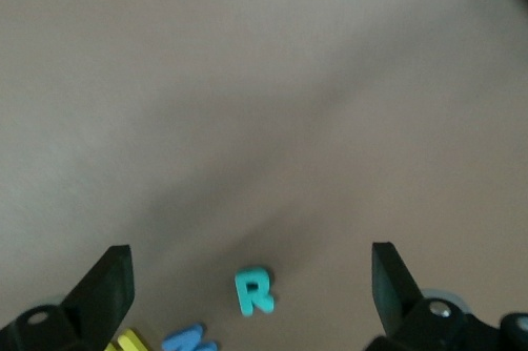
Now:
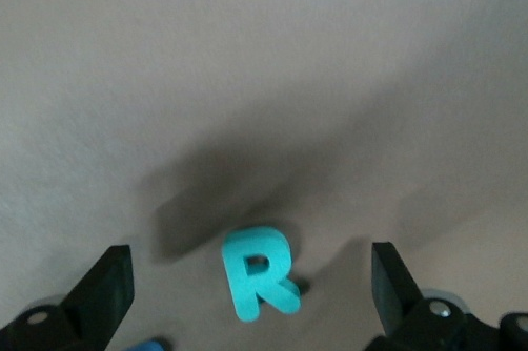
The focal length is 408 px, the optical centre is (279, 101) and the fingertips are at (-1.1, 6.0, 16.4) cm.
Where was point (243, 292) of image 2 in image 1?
[245, 300]
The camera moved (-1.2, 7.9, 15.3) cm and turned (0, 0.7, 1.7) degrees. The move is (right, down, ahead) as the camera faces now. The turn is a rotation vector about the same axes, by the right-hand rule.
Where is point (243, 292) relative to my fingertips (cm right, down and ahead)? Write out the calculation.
Same point in image 1: (245, 300)
Lens distortion: small
Without the rotation = (245, 300) rotated by (0, -0.7, -1.7) degrees = (246, 301)
Shift in y = 301 - 292 = 9 px, too small to triangulate
Depth ~ 16.0 cm
Right of the camera = (x - centre x) * depth / focal length = (243 - 279) * 16.0 / 408 = -1.4 cm
Down from the camera = (y - centre y) * depth / focal length = (292 - 101) * 16.0 / 408 = 7.5 cm
From the fingertips = (right, down, depth) - fingertips = (-1.4, 7.5, 16.0) - (-1.1, 6.0, 16.4) = (-0.3, 1.5, -0.4) cm
Between the fingers? maybe
